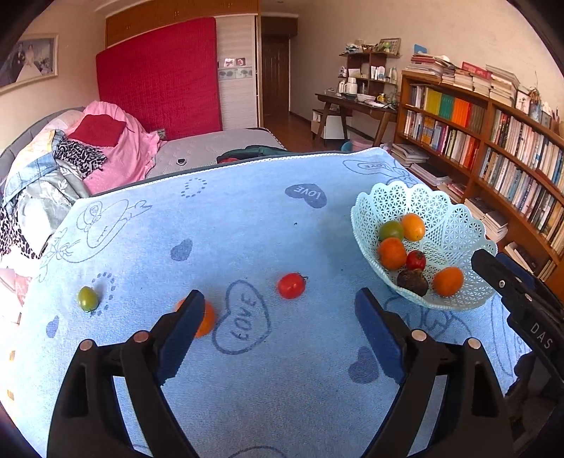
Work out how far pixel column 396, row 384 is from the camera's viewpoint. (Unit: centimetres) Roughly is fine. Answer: 14 cm
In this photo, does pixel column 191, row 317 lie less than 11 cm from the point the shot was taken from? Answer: yes
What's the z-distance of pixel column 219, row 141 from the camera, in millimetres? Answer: 1693 mm
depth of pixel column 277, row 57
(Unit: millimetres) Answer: 3974 mm
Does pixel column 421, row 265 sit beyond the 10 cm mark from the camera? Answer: yes
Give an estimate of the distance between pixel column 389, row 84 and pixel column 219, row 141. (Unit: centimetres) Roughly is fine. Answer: 178 cm
